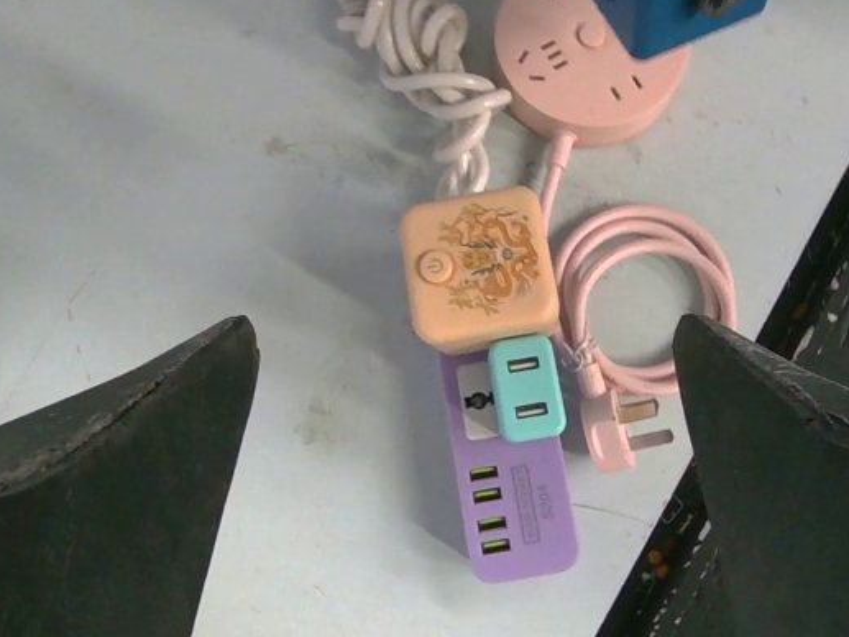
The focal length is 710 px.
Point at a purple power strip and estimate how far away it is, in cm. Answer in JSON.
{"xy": [513, 473], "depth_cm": 31.3}
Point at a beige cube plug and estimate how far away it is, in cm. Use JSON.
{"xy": [478, 266], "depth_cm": 27.2}
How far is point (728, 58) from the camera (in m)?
0.389
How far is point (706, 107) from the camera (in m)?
0.383
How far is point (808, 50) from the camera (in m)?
0.389
